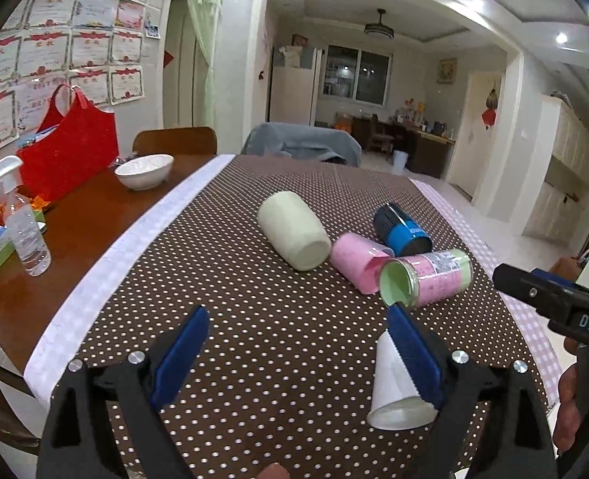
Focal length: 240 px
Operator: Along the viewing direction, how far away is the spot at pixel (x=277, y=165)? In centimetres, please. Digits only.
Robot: 71.8
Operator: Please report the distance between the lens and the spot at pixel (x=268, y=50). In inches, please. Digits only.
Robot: 98.0
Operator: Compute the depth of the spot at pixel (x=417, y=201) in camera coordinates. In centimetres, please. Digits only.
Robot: 59.5
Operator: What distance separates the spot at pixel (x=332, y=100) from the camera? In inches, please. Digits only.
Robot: 170.3
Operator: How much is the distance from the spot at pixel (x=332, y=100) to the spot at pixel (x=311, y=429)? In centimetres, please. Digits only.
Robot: 518.7
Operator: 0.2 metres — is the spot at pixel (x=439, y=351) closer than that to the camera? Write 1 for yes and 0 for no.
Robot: 1
